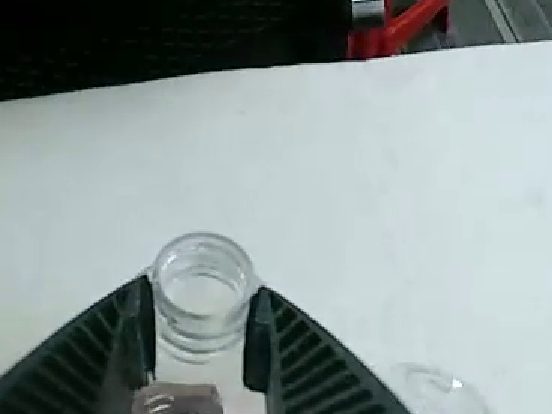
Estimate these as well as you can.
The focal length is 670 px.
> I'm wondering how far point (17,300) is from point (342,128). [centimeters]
around 18.7 cm
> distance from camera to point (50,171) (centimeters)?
around 35.1 cm
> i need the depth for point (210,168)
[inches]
around 13.7 in
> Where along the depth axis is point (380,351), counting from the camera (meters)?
around 0.287 m
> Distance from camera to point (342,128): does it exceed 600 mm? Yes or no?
no
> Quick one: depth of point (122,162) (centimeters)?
around 35.3 cm
